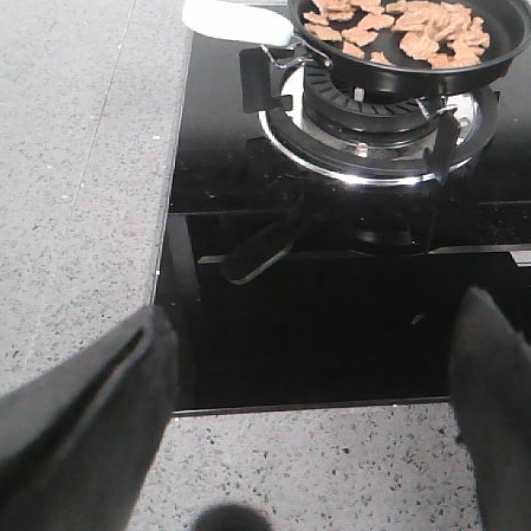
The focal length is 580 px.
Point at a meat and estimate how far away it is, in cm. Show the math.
Pixel: (362, 37)
Edge pixels: (341, 33), (373, 40)
Apparent span = sqrt((373 - 341)**2 + (40 - 33)**2) = 33 px
True span ~ 2.2 cm
Depth = focal length * true span / apparent span = 580 * 2.2 / 33 = 38.7 cm
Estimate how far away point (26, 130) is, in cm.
42.6
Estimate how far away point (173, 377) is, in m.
0.109
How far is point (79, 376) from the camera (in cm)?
8.2
